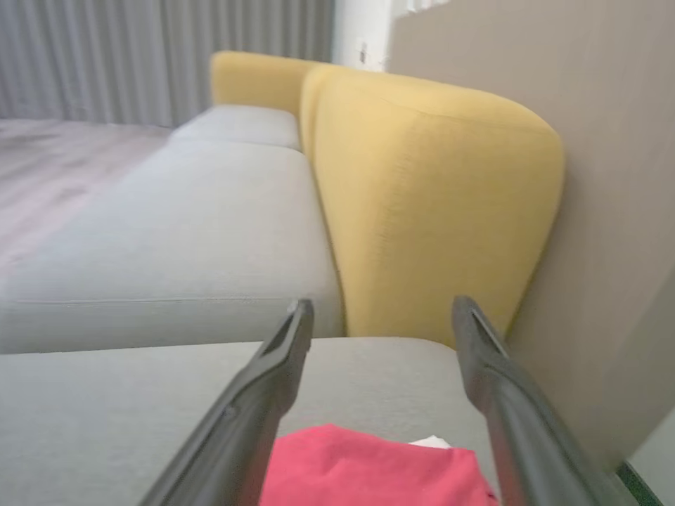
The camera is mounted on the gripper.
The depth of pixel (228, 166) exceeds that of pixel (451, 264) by 62.5 cm.
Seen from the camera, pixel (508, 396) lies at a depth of 6.7 cm.
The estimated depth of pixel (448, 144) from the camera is 45.9 cm.
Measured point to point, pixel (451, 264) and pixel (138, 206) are 69.6 cm apart.
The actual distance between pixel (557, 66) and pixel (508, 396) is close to 69.1 cm.
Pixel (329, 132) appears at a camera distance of 106.9 cm.
